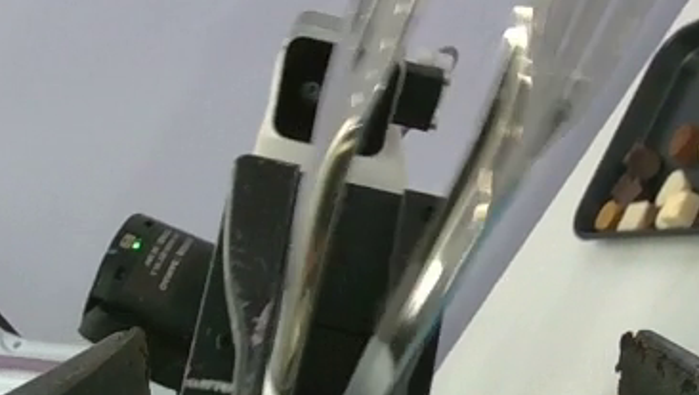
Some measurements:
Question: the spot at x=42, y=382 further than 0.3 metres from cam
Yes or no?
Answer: no

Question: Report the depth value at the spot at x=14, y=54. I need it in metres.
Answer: about 0.855 metres

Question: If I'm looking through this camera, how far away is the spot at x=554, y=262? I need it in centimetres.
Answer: about 82.1 centimetres

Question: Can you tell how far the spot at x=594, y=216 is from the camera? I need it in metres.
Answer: about 0.770 metres

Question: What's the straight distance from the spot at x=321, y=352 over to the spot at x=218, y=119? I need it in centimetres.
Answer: about 65.0 centimetres

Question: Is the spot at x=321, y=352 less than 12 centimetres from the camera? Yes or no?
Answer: no

